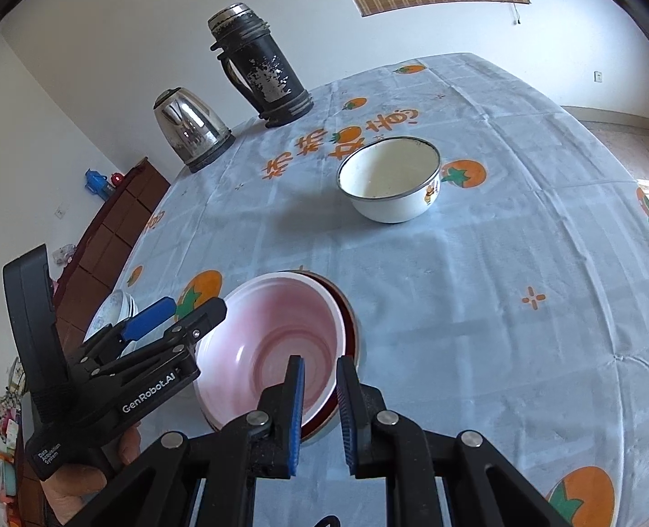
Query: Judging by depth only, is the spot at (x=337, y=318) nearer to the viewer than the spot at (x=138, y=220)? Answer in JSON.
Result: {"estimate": true}
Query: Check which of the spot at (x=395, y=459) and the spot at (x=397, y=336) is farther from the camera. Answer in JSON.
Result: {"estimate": "spot at (x=397, y=336)"}
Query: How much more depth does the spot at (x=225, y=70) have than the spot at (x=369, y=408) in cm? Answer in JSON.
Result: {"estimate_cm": 43.4}
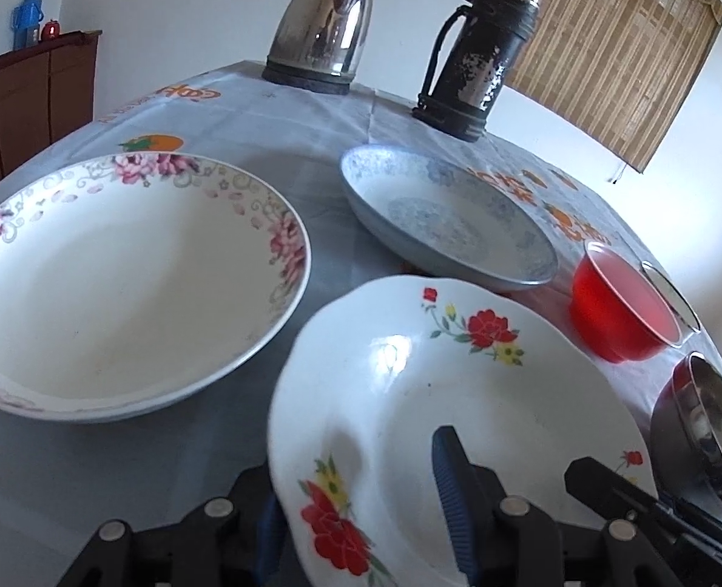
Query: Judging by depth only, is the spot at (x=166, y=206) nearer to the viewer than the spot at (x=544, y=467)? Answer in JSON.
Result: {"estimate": false}
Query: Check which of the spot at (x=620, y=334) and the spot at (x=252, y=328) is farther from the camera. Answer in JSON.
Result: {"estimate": "spot at (x=620, y=334)"}
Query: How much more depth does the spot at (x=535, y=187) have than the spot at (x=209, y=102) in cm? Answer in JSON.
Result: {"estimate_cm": 16.0}
